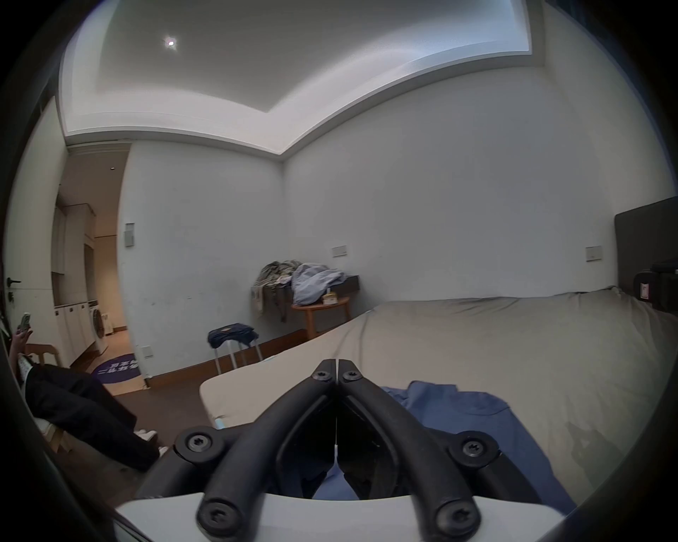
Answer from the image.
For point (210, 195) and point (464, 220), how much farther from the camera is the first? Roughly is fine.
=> ~0.5 m
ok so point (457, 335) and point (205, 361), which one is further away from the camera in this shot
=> point (205, 361)
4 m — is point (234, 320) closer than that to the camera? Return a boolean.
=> true
